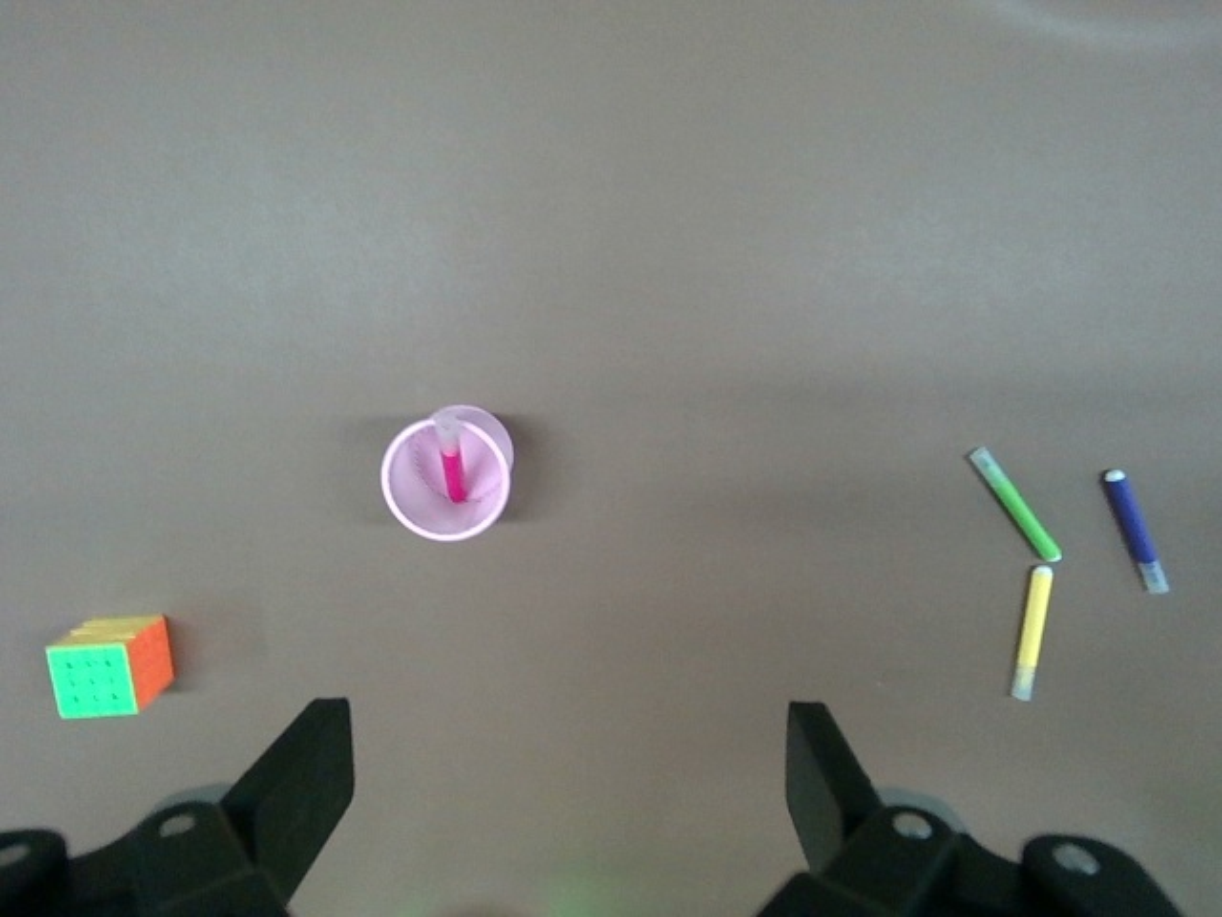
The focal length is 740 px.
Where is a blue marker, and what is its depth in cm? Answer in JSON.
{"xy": [1121, 497], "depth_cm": 66.1}
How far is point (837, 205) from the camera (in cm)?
60.2
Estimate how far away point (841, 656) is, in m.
0.681
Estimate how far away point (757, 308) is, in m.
0.614
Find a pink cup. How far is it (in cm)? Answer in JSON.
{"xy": [413, 478], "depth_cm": 58.7}
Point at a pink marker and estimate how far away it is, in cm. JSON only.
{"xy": [447, 425], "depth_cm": 50.8}
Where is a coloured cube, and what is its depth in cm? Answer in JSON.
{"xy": [111, 663], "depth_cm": 57.5}
